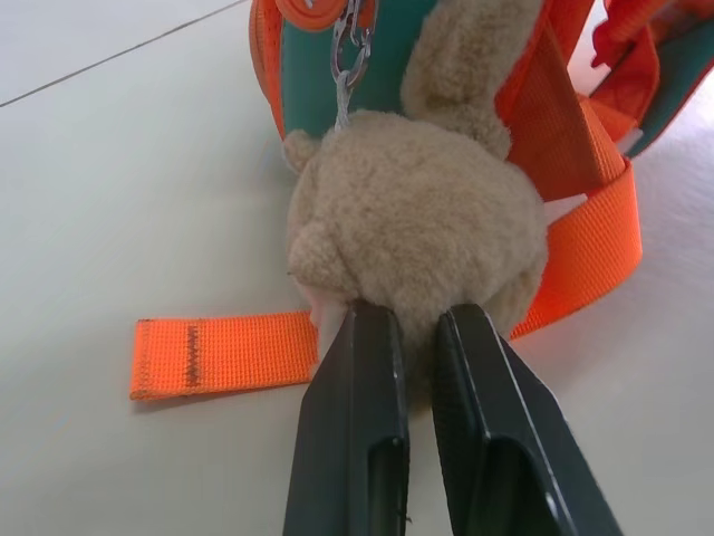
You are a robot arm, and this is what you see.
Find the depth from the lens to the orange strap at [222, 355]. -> 13.3 centimeters
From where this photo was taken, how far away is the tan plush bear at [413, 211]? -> 8.4 centimeters
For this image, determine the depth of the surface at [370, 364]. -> 6.6 centimeters
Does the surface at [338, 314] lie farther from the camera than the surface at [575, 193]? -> nope
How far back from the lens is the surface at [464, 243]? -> 8.2 centimeters
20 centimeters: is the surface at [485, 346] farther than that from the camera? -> nope
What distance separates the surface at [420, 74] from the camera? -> 10.0 centimeters
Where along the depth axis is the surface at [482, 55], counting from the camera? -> 9.6 centimeters
